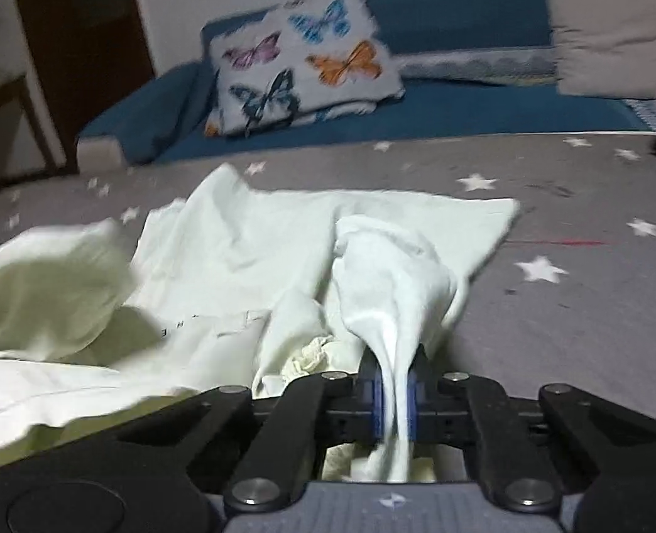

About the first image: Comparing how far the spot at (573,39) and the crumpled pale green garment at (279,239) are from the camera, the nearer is the crumpled pale green garment at (279,239).
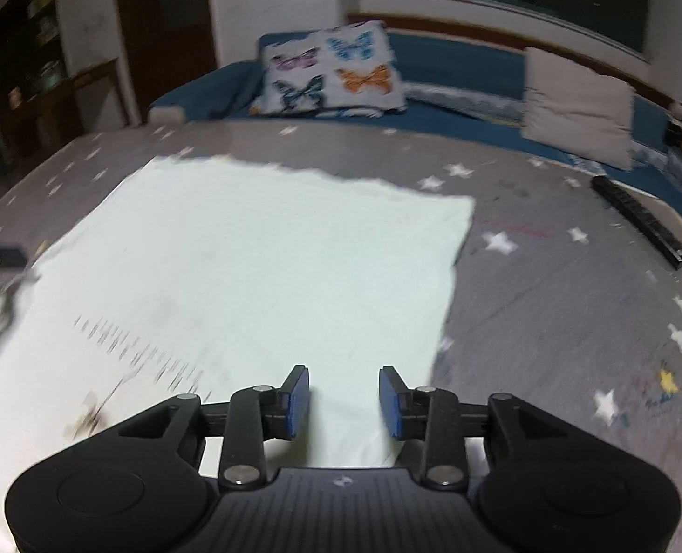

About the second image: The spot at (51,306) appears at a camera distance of 23 cm.
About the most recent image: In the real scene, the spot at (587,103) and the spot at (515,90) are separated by 37 cm, point to point.
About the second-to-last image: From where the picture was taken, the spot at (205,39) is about 177 cm away.
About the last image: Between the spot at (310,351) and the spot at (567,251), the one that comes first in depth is the spot at (310,351).
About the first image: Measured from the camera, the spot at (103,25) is 213 cm away.
